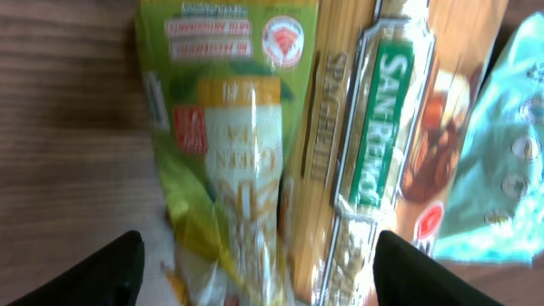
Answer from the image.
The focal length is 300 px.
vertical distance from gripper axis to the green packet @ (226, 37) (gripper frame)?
up by 6.3 cm
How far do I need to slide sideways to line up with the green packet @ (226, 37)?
left by 0.7 cm
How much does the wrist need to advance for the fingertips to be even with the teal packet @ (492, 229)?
roughly 4.3 cm
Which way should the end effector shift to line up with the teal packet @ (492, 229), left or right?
right
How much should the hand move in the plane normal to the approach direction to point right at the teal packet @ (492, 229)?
right by 12.1 cm / down by 3.1 cm
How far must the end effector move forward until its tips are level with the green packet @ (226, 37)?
roughly 1.5 cm
